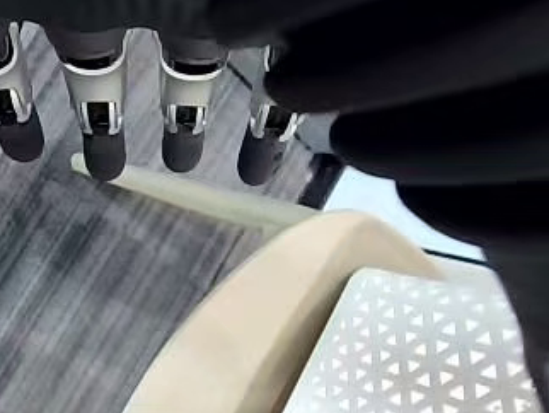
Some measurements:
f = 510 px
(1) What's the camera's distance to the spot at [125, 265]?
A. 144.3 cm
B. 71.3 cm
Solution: B
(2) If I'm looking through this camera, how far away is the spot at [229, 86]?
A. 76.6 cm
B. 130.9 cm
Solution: A
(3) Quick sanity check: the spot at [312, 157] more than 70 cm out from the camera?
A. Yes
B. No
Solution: A
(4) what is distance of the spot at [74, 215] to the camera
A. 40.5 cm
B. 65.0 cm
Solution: B
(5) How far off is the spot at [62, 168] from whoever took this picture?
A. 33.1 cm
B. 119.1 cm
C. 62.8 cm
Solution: C
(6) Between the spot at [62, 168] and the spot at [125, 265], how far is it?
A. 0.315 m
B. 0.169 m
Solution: B
